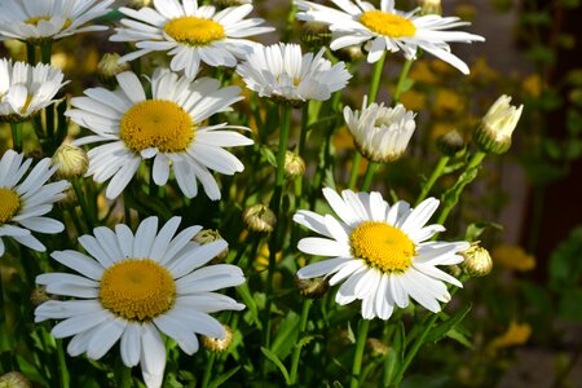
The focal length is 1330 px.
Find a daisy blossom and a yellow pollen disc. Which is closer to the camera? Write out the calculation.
Daisy blossom: pixel (159, 131), depth ≈ 50.7 cm
Yellow pollen disc: pixel (137, 290), depth ≈ 45.5 cm
Comparison: 45.5 < 50.7
Answer: yellow pollen disc
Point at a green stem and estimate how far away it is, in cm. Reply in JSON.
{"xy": [278, 216], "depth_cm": 53.5}
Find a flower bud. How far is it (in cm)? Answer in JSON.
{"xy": [498, 126], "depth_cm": 53.7}
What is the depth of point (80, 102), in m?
0.52
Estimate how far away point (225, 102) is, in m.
0.52
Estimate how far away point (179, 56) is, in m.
0.53
